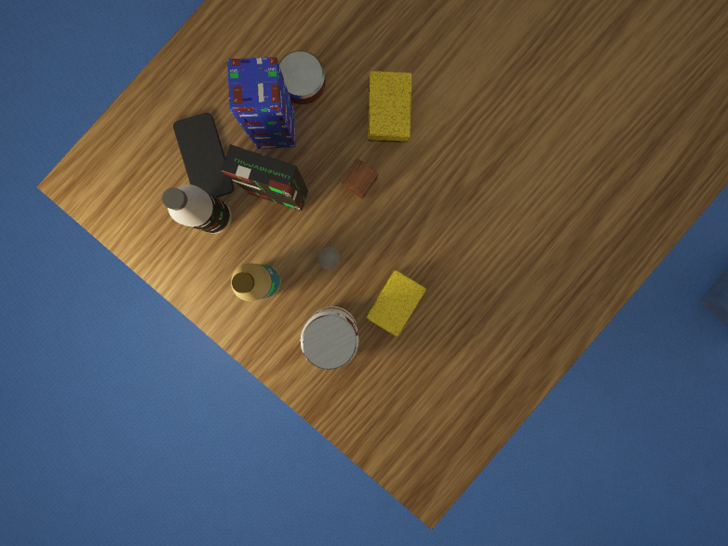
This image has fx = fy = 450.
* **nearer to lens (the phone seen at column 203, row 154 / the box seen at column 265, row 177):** box
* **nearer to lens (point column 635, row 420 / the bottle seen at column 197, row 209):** bottle seen at column 197, row 209
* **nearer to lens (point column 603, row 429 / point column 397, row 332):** point column 397, row 332
